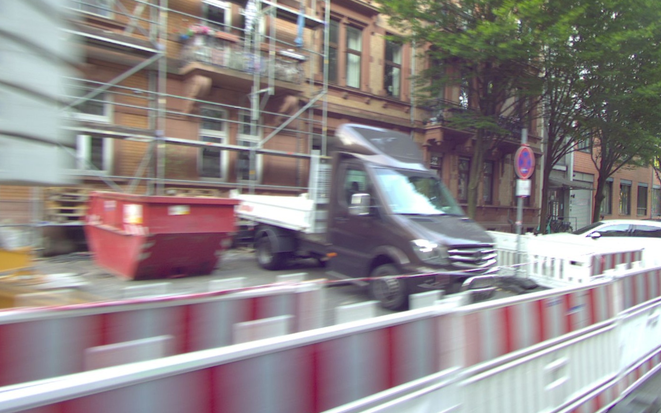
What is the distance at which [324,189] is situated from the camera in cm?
868

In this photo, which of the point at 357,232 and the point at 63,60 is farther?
the point at 357,232

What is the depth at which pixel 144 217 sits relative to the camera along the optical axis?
7.62 metres

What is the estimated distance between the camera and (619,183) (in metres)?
32.5

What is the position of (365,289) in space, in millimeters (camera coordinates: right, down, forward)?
(632, 1443, 8421)

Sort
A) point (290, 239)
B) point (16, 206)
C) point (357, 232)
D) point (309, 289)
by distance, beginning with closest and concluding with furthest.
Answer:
point (357, 232), point (309, 289), point (290, 239), point (16, 206)

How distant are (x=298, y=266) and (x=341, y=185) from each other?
3.05 meters

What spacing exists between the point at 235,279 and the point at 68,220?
4371mm

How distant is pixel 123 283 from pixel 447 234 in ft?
17.2

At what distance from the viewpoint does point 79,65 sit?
10.9 feet

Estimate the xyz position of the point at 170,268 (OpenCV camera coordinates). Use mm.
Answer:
(-2879, 1081, 8504)

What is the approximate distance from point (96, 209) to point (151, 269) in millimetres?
2181

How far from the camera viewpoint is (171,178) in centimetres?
1262

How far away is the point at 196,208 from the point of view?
811cm

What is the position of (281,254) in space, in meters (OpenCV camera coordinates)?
(-1.03, 0.97, 9.87)

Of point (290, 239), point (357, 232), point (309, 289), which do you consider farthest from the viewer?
point (290, 239)

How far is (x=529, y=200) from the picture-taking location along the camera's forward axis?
2599 cm

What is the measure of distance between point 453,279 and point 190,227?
14.5 feet

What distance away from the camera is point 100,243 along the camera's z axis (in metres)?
9.42

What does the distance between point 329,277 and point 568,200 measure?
23971 mm

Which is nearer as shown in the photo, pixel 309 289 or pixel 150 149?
pixel 309 289

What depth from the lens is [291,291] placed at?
7991 millimetres

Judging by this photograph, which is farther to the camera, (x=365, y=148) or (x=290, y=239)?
(x=290, y=239)
